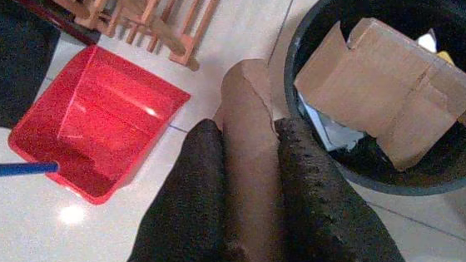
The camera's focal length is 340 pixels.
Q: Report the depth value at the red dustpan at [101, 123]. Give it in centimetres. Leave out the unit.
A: 72.7
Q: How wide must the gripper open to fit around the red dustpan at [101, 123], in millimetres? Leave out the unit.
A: 249
